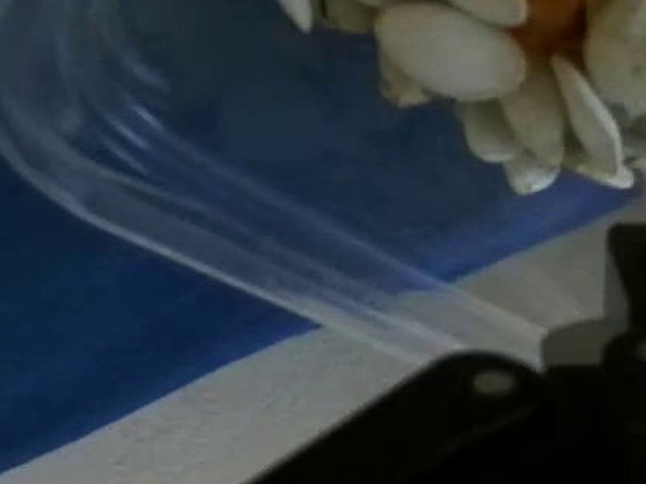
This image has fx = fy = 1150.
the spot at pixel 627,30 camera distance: 15 centimeters
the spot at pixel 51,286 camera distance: 27 centimeters
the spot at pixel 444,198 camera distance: 24 centimeters
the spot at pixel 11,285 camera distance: 27 centimeters
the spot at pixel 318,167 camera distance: 24 centimeters
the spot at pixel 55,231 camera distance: 26 centimeters
